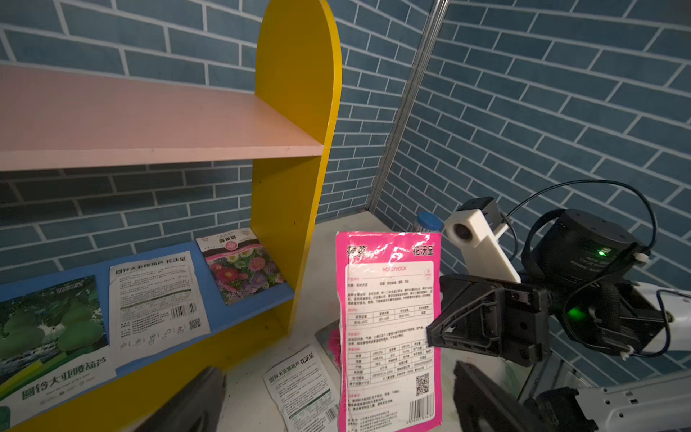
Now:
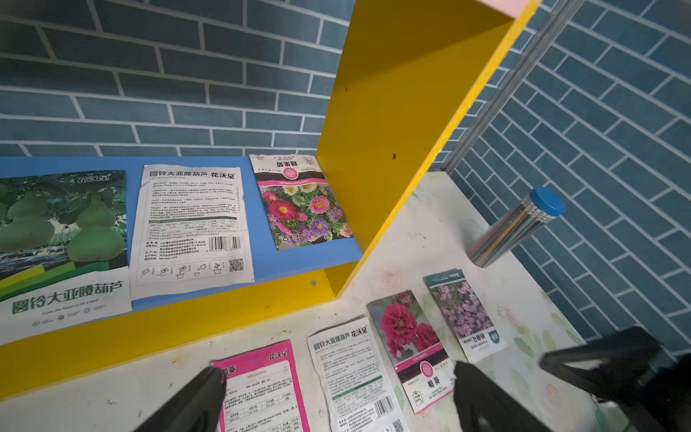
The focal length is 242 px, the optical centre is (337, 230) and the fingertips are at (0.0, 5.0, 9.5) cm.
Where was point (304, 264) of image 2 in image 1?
[249, 311]
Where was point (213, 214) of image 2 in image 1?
[172, 291]
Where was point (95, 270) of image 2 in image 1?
[83, 353]
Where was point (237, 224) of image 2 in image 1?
[192, 294]
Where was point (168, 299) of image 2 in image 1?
[145, 361]
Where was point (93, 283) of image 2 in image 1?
[83, 363]
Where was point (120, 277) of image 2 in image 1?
[103, 354]
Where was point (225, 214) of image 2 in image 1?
[181, 288]
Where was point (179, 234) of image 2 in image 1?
[146, 312]
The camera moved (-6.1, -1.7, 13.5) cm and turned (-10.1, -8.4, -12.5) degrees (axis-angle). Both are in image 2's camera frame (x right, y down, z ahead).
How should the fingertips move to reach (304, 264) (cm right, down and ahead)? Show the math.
Same point in image 1: (249, 311)
Lens distortion: small
Corrected for the turn = (249, 311) rotated by (10.1, 8.4, 12.5) degrees = (280, 248)
Parallax in x = 280 - 304 = -24 px
Pixels from centre = 280 - 337 = -57 px
Depth = (focal length * move right - pixels from centre * move ahead) / parallax = (242 * (-6.1) - (-57) * 13.5) / (-24) = (-1476.2 - (-769.5)) / (-24) = -706.7 / (-24) = 29.4 cm
Right of the camera ~ -4.1 cm
Down from the camera ~ 3.9 cm
Offset = (right, down, depth) - fingertips = (-4.1, 3.9, 29.4) - (0.0, 5.0, 9.5) = (-4.1, -1.1, 19.9) cm
Between the fingers? no
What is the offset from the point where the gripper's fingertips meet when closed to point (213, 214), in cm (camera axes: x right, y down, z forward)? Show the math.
Same point in image 1: (172, 291)
Lens distortion: small
Corrected for the turn = (172, 291) rotated by (10.1, 8.4, 12.5) degrees = (218, 215)
Parallax in x = 218 - 213 = 5 px, too small to triangulate
Depth ~ 29.5 cm
Right of the camera = (x - centre x) * depth / focal length = (213 - 337) * 29.5 / 242 = -15.1 cm
Down from the camera = (y - centre y) * depth / focal length = (214 - 230) * 29.5 / 242 = -2.0 cm
Offset = (right, down, depth) - fingertips = (-15.1, -2.0, 29.5) - (0.0, 5.0, 9.5) = (-15.1, -7.0, 20.0) cm
Between the fingers? no
